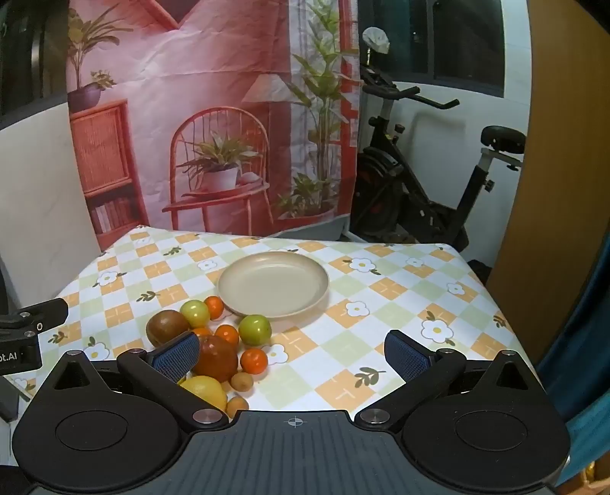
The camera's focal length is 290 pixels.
Of the beige plate at (276, 284) and the green apple at (255, 327), the more compact one in real life is the green apple.
The exercise bike at (390, 203), when compared with the green apple at (255, 327) in the photo, sits on the right.
Carrying the beige plate at (276, 284) to the exercise bike at (390, 203) means a horizontal move to the right in the frame.
